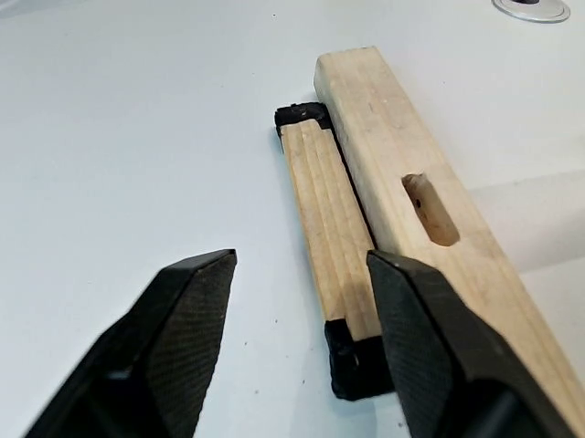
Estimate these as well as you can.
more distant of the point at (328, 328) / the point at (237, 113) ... the point at (237, 113)
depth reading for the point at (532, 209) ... 122 millimeters
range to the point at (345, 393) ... 85 millimeters
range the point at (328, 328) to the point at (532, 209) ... 106 millimeters
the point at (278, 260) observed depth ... 113 millimeters
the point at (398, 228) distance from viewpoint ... 98 millimeters
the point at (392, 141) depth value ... 116 millimeters
